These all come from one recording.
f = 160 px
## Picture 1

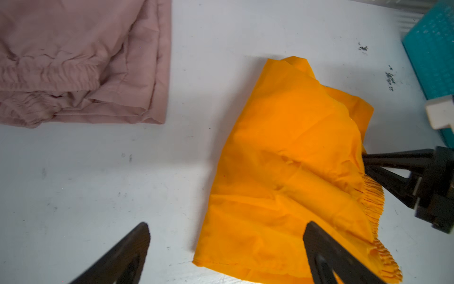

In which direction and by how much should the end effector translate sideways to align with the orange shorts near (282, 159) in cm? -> 8.1 cm right
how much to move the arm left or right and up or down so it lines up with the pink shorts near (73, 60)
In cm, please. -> 17.7 cm left and 7.9 cm up
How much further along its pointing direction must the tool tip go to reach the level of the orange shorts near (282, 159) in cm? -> about 12.4 cm
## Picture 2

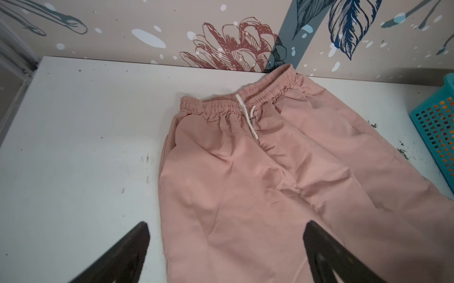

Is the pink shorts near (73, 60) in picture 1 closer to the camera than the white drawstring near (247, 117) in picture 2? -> yes
